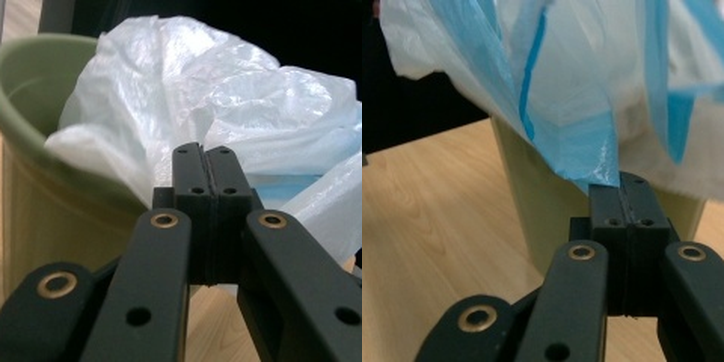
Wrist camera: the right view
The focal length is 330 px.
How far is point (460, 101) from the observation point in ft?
4.41

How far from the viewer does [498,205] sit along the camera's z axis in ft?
1.32

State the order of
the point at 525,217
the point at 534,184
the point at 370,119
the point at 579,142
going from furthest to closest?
the point at 370,119, the point at 525,217, the point at 534,184, the point at 579,142

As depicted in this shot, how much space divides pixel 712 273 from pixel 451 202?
15.29 inches

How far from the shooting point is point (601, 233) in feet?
0.25

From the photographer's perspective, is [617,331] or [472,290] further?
[472,290]

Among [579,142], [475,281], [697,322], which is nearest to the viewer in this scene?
[697,322]

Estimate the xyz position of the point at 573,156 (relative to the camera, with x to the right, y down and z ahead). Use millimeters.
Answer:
(12, -9, 121)

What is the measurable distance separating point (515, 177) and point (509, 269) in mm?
111

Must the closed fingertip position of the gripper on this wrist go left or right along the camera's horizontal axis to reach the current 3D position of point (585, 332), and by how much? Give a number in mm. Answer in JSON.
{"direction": "left", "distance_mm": 18}

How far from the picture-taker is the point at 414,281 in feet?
1.04

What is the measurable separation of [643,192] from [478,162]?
0.43m

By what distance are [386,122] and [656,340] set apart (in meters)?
1.23

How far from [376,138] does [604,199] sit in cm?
130.3

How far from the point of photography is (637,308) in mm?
79

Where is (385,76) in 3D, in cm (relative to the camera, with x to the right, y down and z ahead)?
(-52.4, -35.4, 118.0)

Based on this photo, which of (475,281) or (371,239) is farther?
(371,239)

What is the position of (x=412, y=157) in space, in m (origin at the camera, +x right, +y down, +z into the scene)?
(-0.200, -0.037, 0.543)

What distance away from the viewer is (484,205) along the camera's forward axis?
406mm

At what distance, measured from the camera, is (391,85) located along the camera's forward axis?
1201 mm

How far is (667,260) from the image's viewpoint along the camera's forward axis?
6.7cm

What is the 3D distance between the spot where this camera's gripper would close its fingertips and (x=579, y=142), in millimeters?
26

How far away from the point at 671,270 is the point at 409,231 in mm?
363

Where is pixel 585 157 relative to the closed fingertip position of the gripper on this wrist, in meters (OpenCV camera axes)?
(-0.008, -0.015, 0.008)

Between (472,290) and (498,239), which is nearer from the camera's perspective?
(472,290)

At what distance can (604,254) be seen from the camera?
69 millimetres

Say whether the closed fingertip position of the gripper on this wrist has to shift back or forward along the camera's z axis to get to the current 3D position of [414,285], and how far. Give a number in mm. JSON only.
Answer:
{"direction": "forward", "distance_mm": 203}
